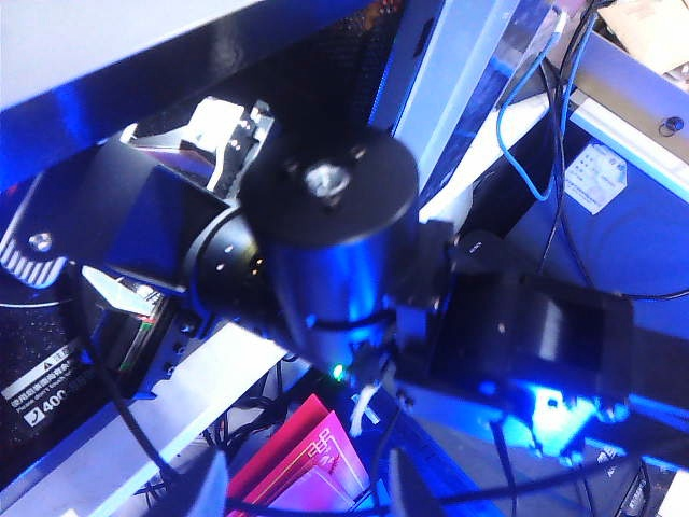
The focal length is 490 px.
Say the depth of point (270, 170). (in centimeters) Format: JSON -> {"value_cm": 17.4}
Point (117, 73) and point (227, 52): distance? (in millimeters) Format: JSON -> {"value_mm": 37}
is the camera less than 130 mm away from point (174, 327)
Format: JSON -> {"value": false}
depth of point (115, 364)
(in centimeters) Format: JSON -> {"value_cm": 25.4}
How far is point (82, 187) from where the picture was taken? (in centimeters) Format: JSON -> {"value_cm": 18.7}
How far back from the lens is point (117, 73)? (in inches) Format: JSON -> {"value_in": 4.8}
